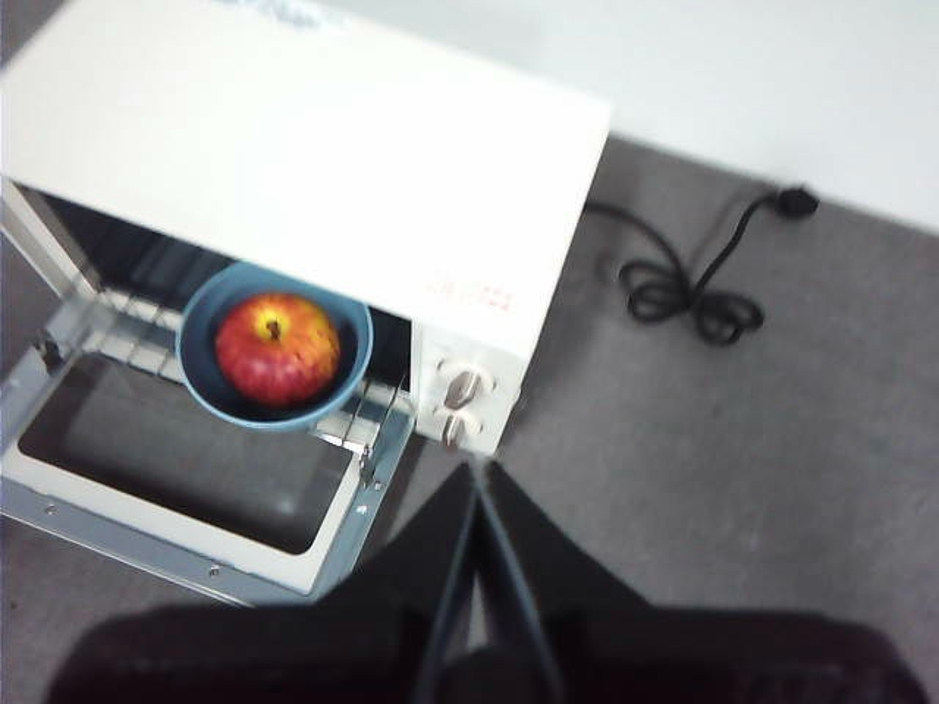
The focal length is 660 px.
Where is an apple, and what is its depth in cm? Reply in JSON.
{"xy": [275, 341], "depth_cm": 40.7}
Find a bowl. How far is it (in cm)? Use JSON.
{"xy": [242, 279], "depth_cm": 43.5}
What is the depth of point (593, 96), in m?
0.705
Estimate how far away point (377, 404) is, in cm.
50.8
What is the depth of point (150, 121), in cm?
39.3
